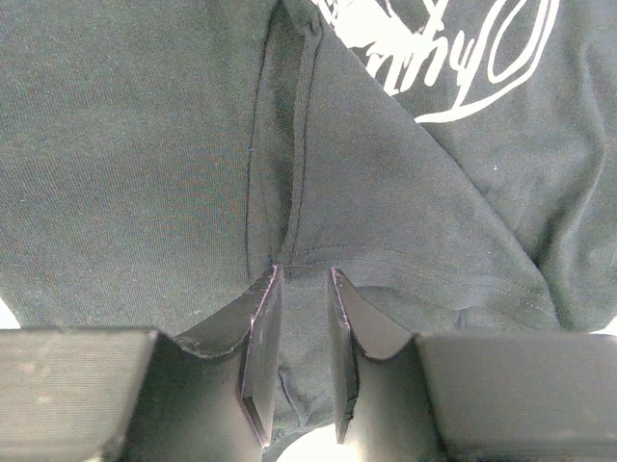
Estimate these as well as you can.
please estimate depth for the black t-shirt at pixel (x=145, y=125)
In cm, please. 12.3 cm.
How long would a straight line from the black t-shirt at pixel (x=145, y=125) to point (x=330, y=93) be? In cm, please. 6.5 cm.
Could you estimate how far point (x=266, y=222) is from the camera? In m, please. 0.153 m.
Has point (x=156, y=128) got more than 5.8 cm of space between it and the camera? Yep.
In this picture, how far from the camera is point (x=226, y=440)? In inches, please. 2.6 in.
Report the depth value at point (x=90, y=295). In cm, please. 14.7 cm.
